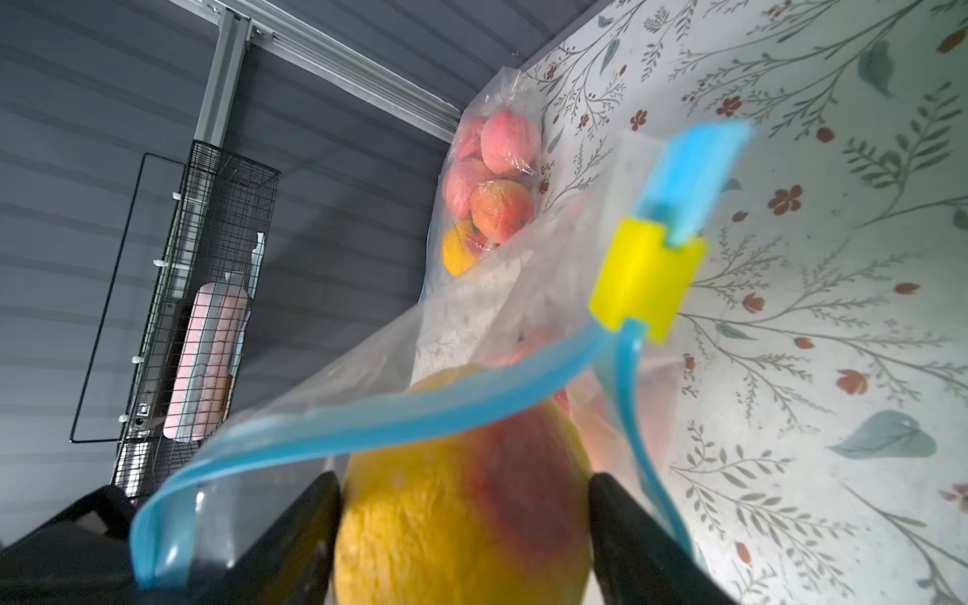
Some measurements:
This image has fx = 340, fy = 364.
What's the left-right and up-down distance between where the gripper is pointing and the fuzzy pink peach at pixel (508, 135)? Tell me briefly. About 1.6 in right and 2.7 in up.
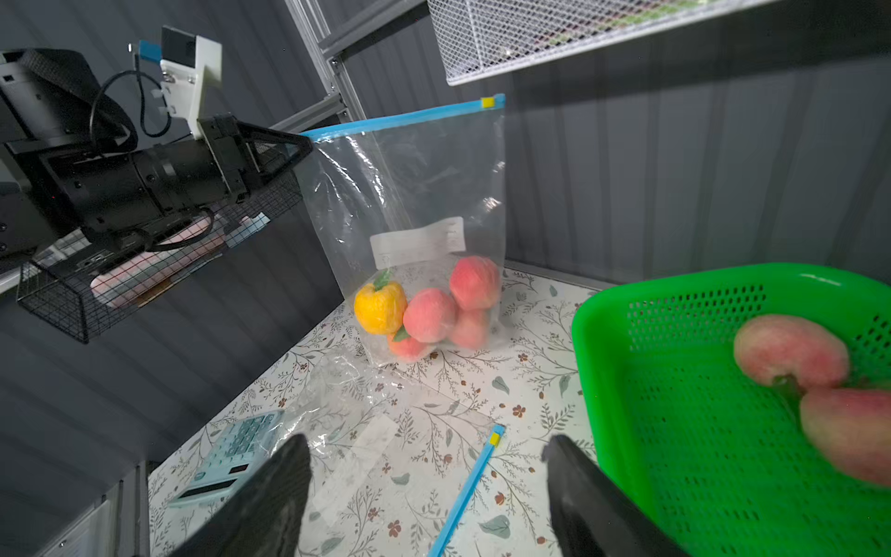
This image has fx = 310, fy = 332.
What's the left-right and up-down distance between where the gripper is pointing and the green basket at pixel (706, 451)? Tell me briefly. About 10.8 in right and 7.9 in down.
